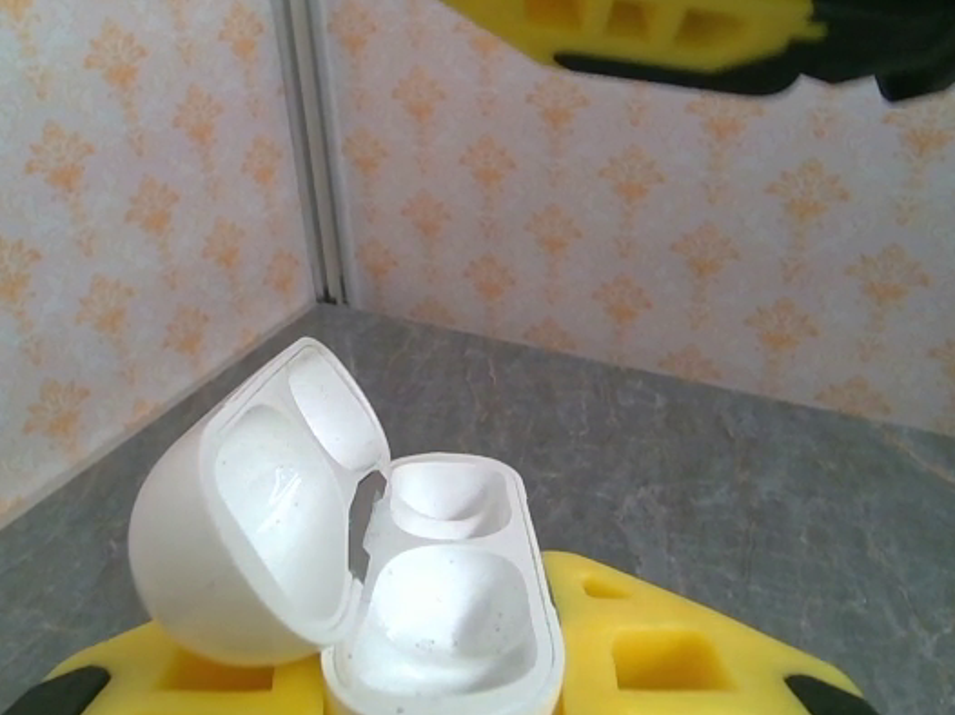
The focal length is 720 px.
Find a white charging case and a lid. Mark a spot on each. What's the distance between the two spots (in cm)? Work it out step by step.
White charging case: pixel (440, 645), depth ≈ 6.2 cm
Lid: pixel (238, 530), depth ≈ 5.5 cm
Difference across the image ≈ 2.0 cm
Depth difference = 6.2 - 5.5 = 0.7 cm
Total distance = √(difference across the image² + depth difference²) = √(2.0² + 0.7²) = 2.1 cm
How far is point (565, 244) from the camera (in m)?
0.69
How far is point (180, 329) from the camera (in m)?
0.68
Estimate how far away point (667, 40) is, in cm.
11.0
